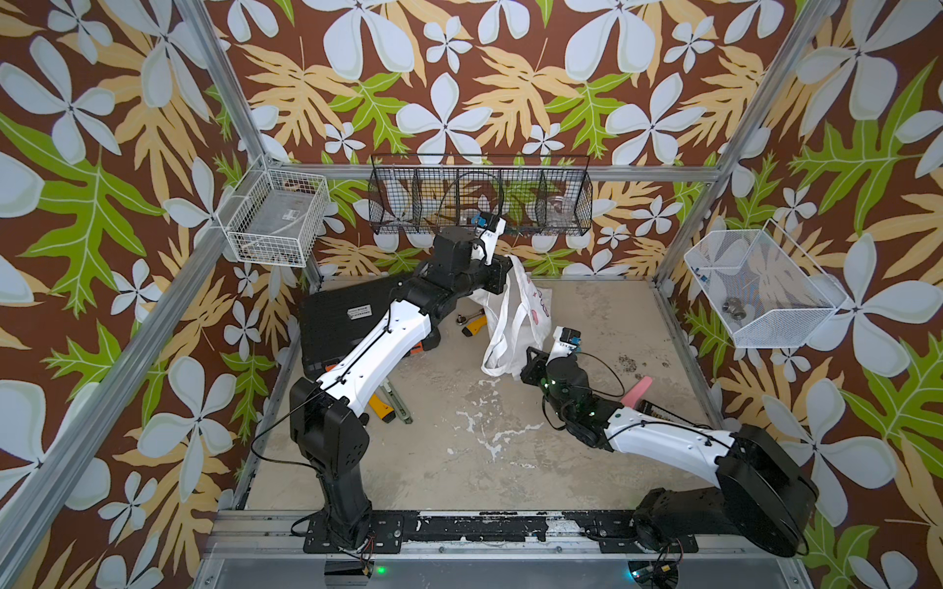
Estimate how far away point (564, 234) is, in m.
1.135
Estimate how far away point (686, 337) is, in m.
1.136
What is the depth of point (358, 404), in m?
0.482
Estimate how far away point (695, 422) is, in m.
0.901
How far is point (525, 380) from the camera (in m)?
0.760
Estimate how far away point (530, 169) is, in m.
0.929
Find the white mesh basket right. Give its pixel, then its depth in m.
(761, 286), 0.834 m
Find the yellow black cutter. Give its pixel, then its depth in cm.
(387, 414), 91.0 cm
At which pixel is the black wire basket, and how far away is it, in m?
(526, 195), 0.993 m
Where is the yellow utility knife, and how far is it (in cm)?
(474, 328), 107.3 cm
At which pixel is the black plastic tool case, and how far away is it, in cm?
(346, 317), 103.8 cm
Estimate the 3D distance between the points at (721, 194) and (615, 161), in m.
0.314
